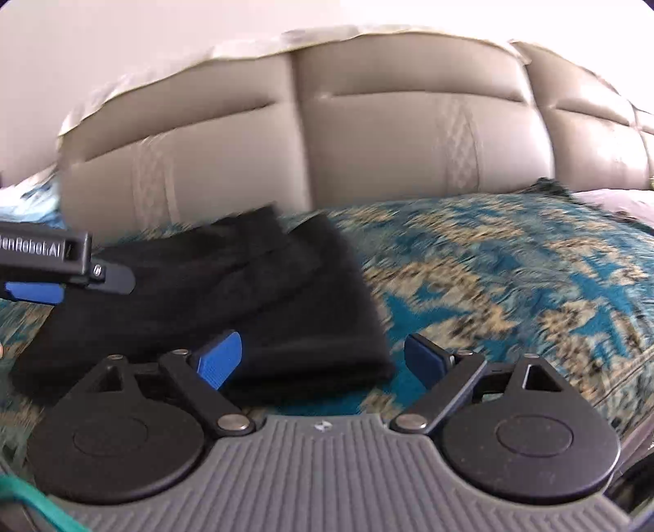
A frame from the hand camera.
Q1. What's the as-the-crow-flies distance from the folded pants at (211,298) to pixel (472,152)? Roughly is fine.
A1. 24 inches

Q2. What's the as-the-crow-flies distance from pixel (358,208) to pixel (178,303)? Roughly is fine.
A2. 12 inches

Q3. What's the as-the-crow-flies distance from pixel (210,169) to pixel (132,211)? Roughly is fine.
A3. 8 inches

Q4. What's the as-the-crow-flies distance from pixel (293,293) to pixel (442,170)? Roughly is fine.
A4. 19 inches

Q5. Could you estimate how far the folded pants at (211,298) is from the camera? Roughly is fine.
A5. 10 inches

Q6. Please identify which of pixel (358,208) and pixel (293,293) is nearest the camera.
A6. pixel (293,293)

